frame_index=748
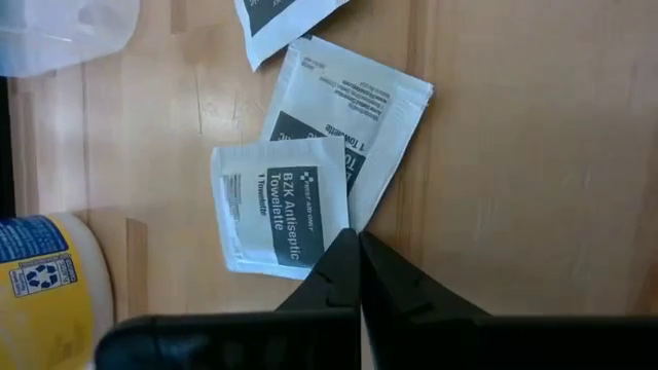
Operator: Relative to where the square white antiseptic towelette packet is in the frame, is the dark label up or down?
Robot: down
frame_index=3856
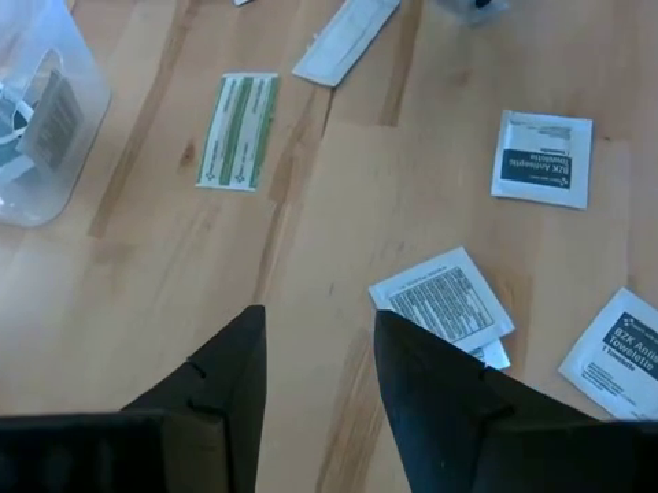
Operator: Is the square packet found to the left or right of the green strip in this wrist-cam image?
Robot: right
